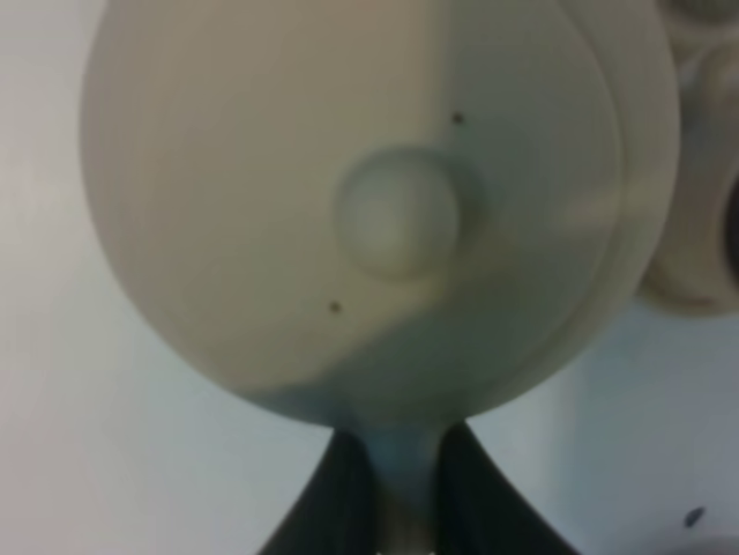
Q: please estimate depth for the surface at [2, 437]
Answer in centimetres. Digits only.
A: 21.4
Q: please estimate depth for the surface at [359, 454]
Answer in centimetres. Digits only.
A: 10.5
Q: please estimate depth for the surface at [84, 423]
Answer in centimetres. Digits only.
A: 21.7
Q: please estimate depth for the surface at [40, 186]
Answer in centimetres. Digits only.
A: 20.0
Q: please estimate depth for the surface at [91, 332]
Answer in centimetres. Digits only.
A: 21.1
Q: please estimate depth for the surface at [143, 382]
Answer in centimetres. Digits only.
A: 21.7
